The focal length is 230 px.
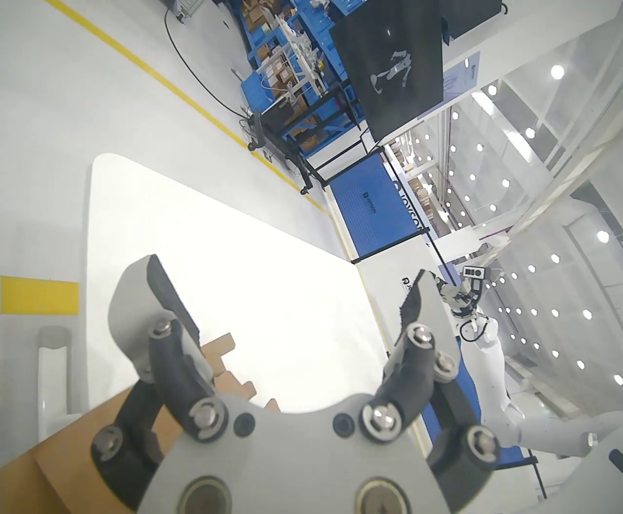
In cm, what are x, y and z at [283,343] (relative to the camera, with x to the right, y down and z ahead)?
(-2.3, 13.3, 37.4)

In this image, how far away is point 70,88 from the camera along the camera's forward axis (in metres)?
0.87

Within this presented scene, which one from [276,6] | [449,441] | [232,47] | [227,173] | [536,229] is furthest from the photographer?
[536,229]

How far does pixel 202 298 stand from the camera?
27.4cm

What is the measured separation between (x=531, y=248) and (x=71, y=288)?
704.1cm

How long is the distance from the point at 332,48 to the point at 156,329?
3890mm

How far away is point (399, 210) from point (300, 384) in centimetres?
360.2

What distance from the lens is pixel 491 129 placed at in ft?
13.27

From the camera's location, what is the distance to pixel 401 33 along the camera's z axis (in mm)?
1696

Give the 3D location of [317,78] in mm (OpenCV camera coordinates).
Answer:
(197, -1859, 2300)

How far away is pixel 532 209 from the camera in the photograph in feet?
13.44

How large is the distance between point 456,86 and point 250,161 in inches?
118.04

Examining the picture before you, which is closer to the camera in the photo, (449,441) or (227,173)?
(449,441)

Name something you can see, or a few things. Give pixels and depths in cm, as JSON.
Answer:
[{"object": "carton", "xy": [64, 438], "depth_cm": 13.3}, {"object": "bare tabletop", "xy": [170, 209], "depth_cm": 29.1}]

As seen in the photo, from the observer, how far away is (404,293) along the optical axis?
327.5cm

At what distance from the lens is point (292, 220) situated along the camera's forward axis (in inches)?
93.21

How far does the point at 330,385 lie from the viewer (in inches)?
18.11

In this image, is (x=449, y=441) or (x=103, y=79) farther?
(x=103, y=79)
